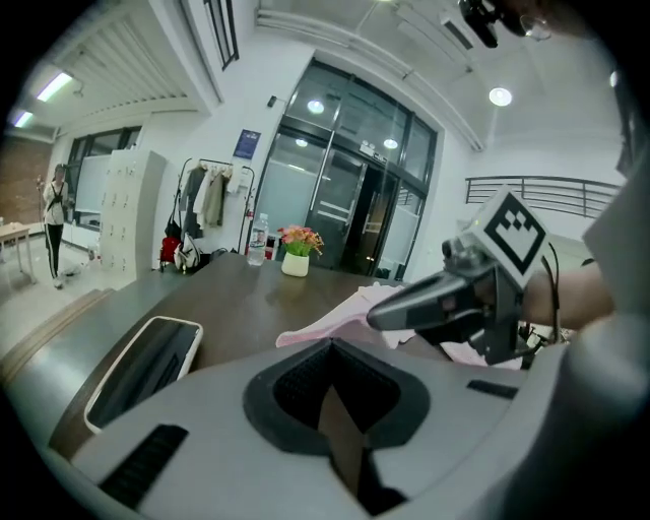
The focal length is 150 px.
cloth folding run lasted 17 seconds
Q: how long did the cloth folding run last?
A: 17 seconds
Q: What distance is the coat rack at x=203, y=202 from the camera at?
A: ~1.41 metres
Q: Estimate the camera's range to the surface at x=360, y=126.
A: ~2.45 metres
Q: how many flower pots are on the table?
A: one
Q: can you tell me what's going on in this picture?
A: it's a wrist or gripper camera view of a dark table with a pink cloth, a potted plant and a bottle, in a white room with lockers, a clothes rack and big glass doors.
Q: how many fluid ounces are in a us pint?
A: there are 16 us fluid ounces in a us pint.
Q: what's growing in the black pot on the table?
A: the pot is pale, not black, and it holds flowers
